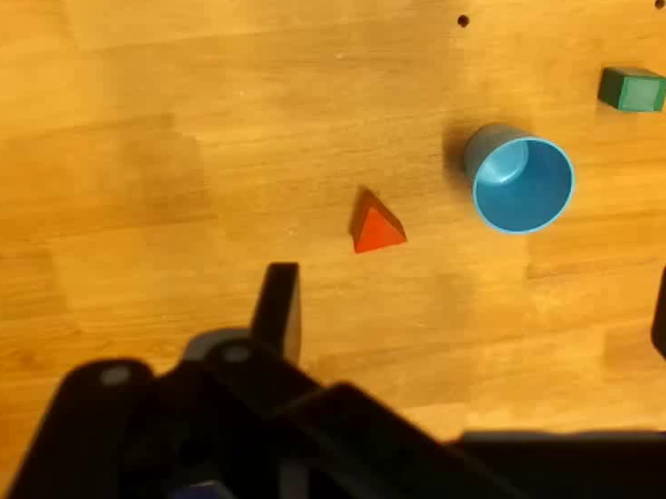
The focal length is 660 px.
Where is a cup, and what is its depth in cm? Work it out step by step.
Pixel: (521, 173)
Opposite edges: (465, 164), (568, 201)
Size in the image = sqrt((568 - 465)^2 + (201 - 164)^2) = 109 px
Actual size ≈ 8.7 cm
Distance from the camera = focal length * actual size / size in the image = 660 * 8.7 / 109 = 52.7 cm
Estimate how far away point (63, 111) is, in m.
0.545
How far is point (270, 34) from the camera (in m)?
0.530
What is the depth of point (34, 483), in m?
0.083
